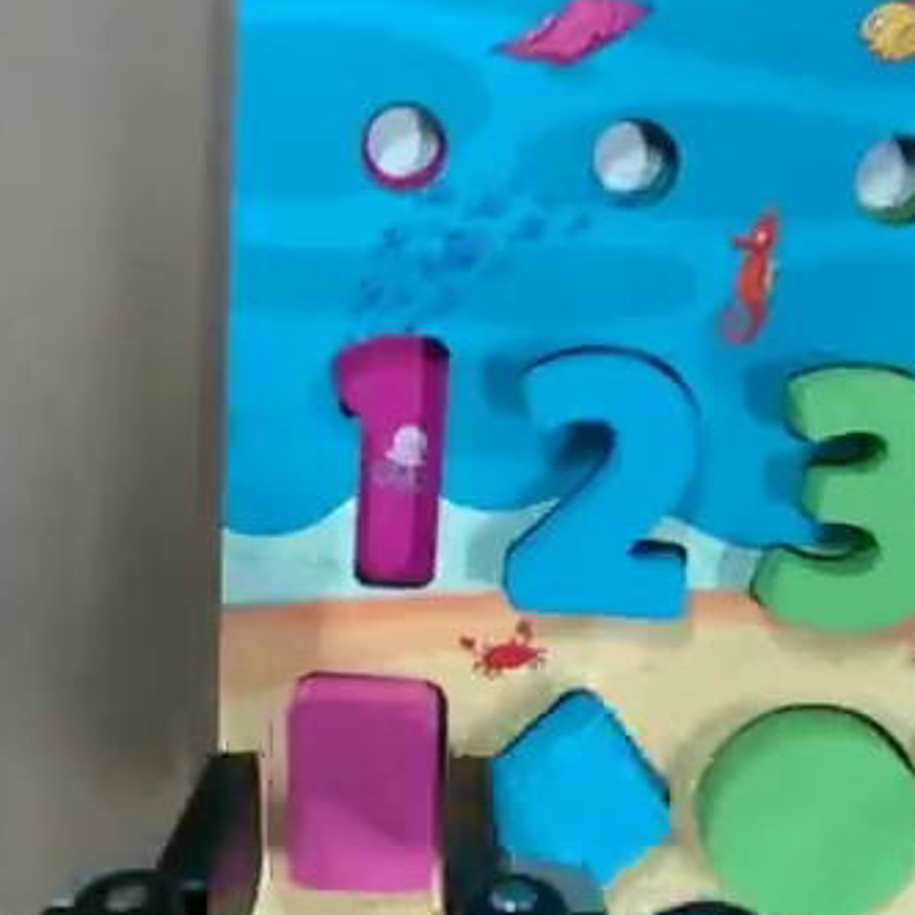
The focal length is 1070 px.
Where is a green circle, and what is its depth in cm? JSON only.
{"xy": [811, 806], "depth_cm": 17.5}
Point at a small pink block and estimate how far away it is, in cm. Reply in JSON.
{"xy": [365, 737], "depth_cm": 17.4}
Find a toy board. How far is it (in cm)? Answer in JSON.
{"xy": [756, 359], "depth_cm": 16.7}
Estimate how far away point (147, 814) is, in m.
0.188
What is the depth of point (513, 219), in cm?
16.4
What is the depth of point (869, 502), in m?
0.164
